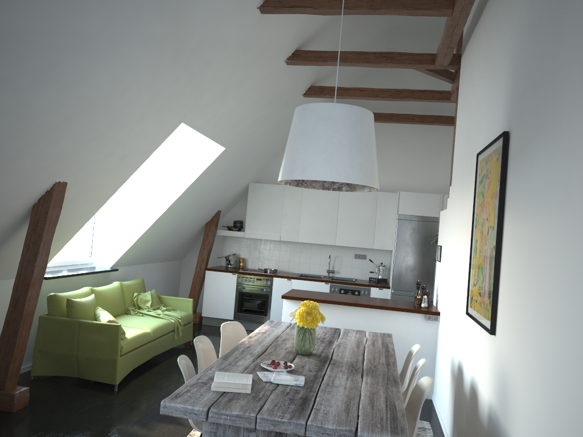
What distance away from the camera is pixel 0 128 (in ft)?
10.3

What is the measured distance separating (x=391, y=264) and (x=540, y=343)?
5.63 m

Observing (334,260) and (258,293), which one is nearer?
(258,293)

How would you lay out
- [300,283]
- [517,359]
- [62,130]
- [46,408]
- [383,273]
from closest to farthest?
[517,359]
[62,130]
[46,408]
[300,283]
[383,273]

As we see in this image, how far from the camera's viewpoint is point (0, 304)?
4636 millimetres

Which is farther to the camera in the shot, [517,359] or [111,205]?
[111,205]

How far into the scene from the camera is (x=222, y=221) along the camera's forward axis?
8.85 m

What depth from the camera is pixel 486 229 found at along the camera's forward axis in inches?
127

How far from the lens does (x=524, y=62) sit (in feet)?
8.99

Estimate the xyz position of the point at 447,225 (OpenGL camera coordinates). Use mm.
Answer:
(1618, -68, -5248)

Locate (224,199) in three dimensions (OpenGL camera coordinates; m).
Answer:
(-1.06, 0.30, -8.01)

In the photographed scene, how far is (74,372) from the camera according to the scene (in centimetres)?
485

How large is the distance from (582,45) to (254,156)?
577cm

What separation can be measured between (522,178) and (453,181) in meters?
2.49

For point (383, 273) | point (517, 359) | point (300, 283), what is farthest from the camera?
point (383, 273)

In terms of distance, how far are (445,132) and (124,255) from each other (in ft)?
17.5

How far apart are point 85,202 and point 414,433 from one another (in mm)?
3459

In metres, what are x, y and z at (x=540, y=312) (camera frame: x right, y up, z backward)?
(1.07, -0.40, -2.16)

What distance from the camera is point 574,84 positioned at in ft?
6.49

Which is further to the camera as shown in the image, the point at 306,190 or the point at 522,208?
the point at 306,190

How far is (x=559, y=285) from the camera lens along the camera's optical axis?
6.44 ft

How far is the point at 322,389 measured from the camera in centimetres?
273

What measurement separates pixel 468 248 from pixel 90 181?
3246mm
